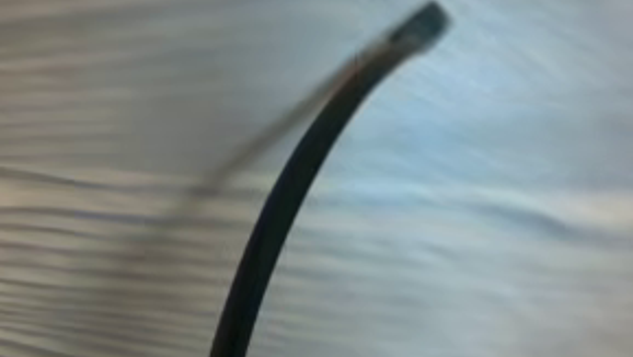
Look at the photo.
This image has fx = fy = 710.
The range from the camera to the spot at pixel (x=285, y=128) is 0.22 m.
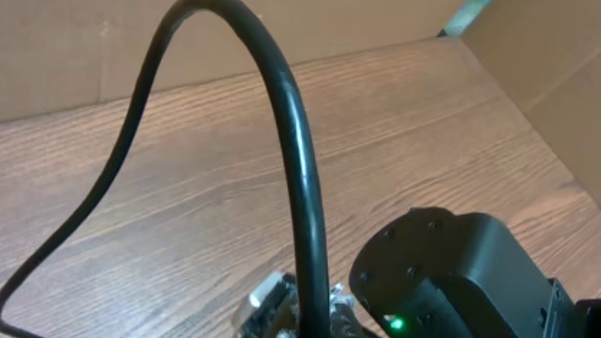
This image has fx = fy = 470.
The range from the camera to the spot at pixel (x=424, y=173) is 0.72 m.
